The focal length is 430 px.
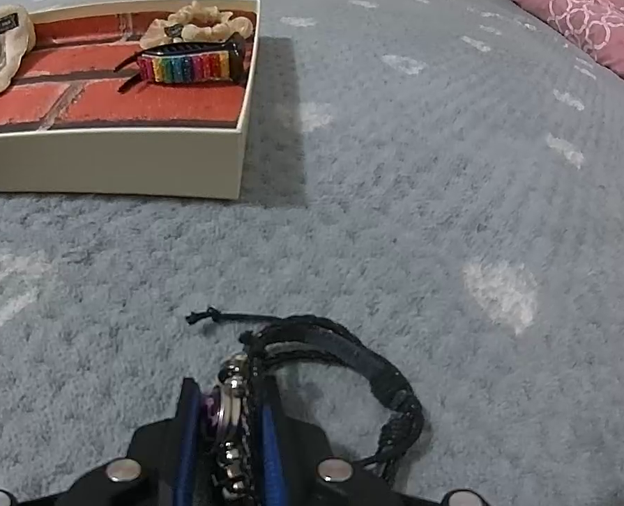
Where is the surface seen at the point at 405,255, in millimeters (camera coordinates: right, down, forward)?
(38, 1, 172)

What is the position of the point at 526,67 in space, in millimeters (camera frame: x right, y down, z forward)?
(245, -203, 401)

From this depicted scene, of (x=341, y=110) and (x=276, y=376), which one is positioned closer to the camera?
(x=276, y=376)

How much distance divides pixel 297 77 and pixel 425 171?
0.12 meters

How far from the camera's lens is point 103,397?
0.376 feet

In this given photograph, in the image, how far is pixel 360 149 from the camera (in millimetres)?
224

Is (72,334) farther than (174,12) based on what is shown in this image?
No

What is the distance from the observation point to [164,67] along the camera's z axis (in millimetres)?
240

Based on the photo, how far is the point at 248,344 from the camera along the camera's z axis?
0.420ft

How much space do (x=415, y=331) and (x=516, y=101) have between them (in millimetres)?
264

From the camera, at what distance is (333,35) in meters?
0.36

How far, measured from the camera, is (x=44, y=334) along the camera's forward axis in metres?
0.12

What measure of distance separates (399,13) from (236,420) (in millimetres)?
522

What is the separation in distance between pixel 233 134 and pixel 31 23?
28.8cm

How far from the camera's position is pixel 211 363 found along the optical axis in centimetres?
12.9

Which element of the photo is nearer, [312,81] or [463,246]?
[463,246]

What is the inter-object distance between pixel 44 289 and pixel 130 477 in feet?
0.33

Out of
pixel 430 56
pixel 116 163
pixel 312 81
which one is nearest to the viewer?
pixel 116 163

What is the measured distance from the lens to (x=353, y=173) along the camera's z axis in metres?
0.21

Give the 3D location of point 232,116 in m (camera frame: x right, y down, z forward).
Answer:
(-0.042, -0.077, 0.229)

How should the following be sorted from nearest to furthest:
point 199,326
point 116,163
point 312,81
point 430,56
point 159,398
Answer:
point 159,398
point 199,326
point 116,163
point 312,81
point 430,56

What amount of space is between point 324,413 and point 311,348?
0.02 m

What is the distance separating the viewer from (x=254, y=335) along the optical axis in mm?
130
